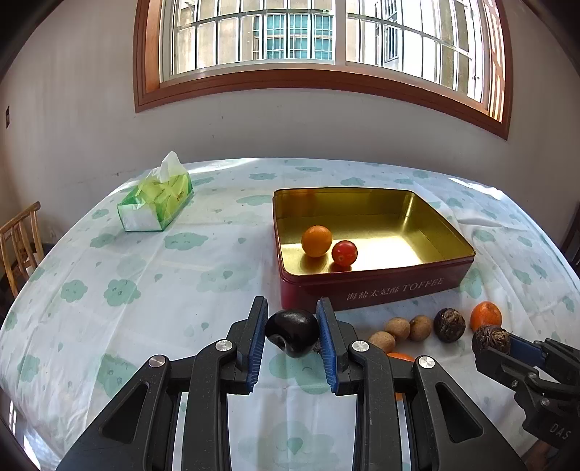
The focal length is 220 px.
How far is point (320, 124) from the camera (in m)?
0.64
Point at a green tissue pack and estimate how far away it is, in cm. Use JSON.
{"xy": [158, 198], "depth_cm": 30.2}
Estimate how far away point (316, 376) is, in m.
0.15
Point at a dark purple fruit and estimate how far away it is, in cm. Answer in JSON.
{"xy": [293, 329], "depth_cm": 10.0}
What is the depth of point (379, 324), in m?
0.19
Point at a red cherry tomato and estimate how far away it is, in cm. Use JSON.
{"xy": [345, 252], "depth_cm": 24.6}
